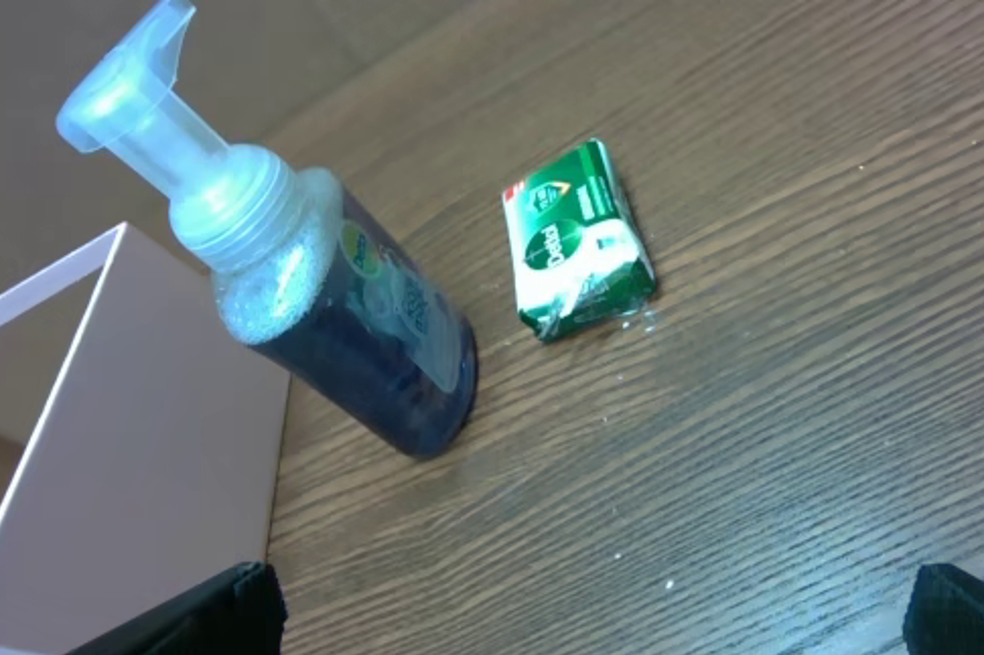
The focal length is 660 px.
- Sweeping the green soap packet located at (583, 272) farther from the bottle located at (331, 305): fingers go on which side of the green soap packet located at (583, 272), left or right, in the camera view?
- Left
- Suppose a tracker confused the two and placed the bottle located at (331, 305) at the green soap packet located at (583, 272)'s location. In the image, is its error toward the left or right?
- Right
